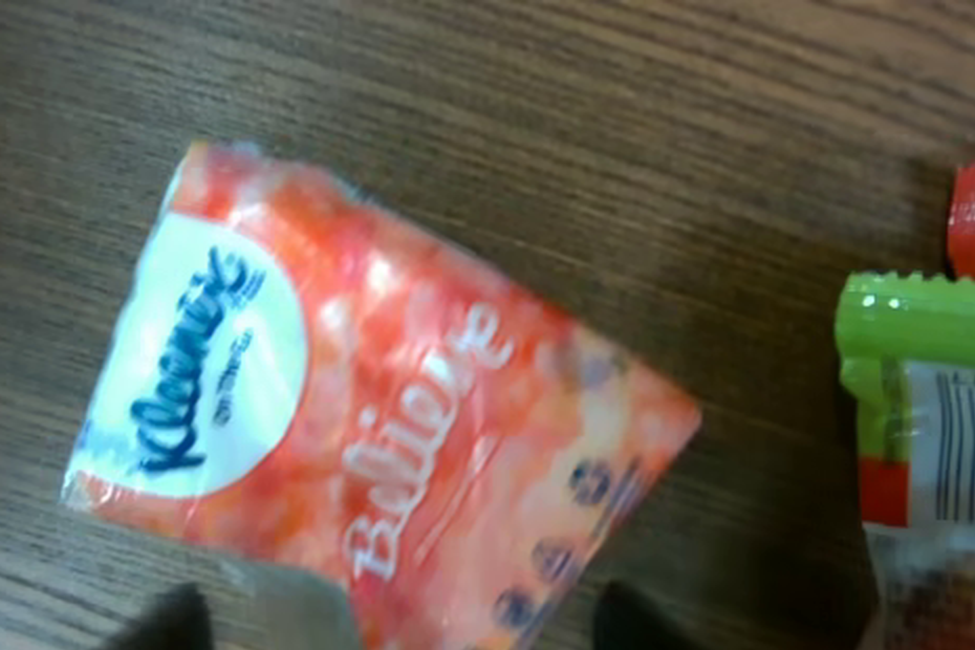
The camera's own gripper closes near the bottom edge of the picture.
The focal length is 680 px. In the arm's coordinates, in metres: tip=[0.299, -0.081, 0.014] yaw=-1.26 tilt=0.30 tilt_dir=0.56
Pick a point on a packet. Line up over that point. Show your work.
Packet: pixel (961, 355)
Spot straight below the gripper: (417, 539)
Offset right in the image ≈ 0.072 m
Offset up in the image ≈ 0.039 m
Image right, in the arm's axes = (cos(yaw), sin(yaw)) = (cos(-1.26), sin(-1.26)) = (0.306, -0.952)
Image up, in the arm's axes = (-sin(yaw), cos(yaw)) = (0.952, 0.306)
Move = offset right × image right + offset up × image up = 0.072 × (0.306, -0.952) + 0.039 × (0.952, 0.306) = (0.059, -0.057) m
Goal = tip + move = (0.299, -0.081) + (0.059, -0.057) = (0.358, -0.138) m
Length of the move = √(0.059² + (-0.057)²) = 0.082 m
Lined up before the move (within 0.02 m)? 0.082 ≥ 0.02, so no
